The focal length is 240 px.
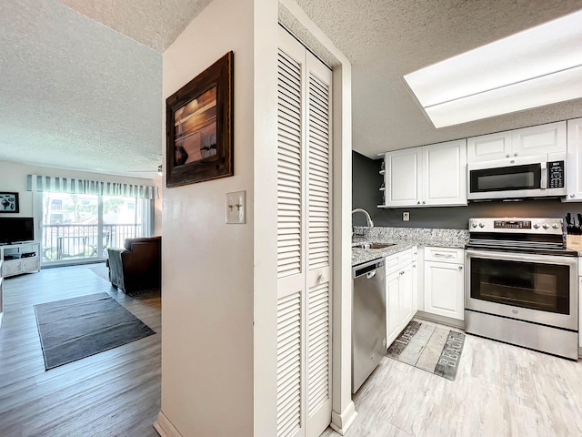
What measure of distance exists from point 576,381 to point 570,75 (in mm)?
2325

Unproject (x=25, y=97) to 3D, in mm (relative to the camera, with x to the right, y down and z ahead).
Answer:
(-2534, -1152, 2326)

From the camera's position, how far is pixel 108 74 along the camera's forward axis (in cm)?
196

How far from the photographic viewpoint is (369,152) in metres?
3.42

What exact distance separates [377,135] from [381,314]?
1.91 meters

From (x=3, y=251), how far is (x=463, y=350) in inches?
292

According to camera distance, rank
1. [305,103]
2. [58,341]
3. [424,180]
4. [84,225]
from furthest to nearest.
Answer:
[84,225]
[424,180]
[58,341]
[305,103]

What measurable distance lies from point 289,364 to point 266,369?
0.25 m

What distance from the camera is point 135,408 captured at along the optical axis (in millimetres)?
1556

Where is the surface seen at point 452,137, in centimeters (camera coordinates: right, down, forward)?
(189, -94, 285)

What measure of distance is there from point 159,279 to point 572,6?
5.13 meters

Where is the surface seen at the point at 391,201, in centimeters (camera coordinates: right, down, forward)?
(140, -23, 340)

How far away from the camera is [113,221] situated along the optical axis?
6.75m

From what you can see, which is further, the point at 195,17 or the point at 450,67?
the point at 450,67

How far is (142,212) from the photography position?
24.1 ft

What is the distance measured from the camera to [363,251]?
196 centimetres

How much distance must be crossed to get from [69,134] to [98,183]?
11.5 feet

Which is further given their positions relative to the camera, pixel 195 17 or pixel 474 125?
pixel 474 125

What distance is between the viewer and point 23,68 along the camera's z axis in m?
1.85

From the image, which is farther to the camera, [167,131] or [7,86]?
[7,86]

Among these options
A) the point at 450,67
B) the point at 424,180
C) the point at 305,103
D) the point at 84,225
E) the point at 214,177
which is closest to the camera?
the point at 214,177

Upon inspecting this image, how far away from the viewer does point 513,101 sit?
7.61 feet

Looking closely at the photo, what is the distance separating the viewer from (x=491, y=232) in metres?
2.81
